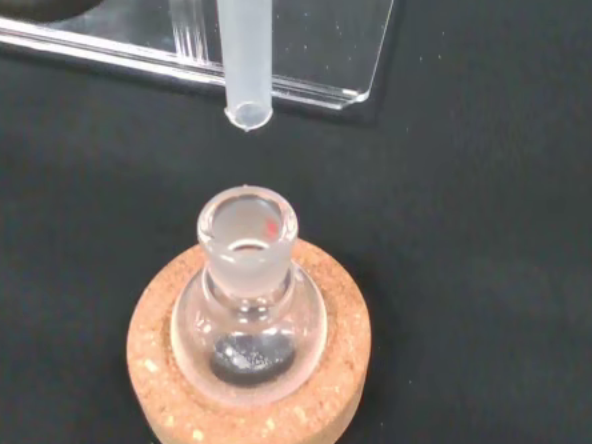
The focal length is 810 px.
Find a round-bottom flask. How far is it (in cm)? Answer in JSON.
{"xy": [250, 314], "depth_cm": 24.8}
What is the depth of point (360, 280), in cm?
32.1
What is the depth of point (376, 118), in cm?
37.3
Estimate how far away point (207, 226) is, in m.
0.230
